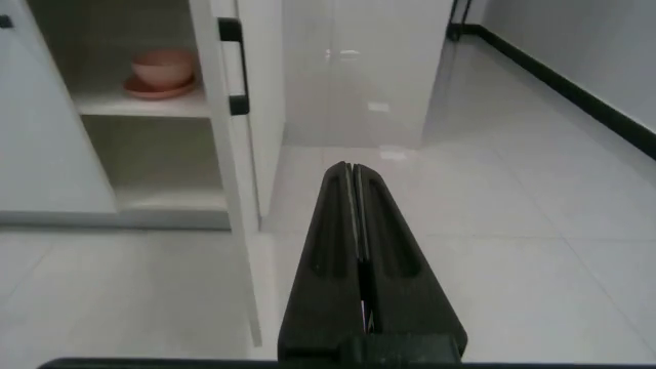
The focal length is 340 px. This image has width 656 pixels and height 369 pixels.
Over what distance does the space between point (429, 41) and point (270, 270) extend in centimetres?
96.6

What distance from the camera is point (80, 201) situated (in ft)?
3.062

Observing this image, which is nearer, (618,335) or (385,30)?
(618,335)

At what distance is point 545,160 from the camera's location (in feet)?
4.461

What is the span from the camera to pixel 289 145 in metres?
1.496

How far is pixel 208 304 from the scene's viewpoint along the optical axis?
0.817m

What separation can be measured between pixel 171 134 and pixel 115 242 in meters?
0.390

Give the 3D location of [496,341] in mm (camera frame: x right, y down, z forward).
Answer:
(394, 369, 774)

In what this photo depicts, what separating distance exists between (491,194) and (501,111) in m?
0.695

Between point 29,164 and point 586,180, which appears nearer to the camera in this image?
point 29,164

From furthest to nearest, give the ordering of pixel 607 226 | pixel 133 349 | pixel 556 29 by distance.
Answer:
pixel 556 29 > pixel 607 226 > pixel 133 349

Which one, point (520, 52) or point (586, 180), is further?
point (520, 52)

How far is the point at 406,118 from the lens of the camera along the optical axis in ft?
4.648

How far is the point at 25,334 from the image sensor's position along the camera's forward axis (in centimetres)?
75.1

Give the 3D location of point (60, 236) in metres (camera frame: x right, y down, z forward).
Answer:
(-0.780, 0.154, 0.968)

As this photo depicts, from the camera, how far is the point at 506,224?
1072 millimetres

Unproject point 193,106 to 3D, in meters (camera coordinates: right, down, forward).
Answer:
(-0.317, -0.184, 0.786)

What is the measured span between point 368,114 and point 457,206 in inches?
20.99

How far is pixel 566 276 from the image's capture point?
36.46 inches

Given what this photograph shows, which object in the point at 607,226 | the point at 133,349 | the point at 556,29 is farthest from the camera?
the point at 556,29

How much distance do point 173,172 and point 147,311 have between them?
0.390 metres

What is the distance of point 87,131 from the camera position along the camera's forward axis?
2.703 feet

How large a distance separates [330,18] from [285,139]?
21.07 inches
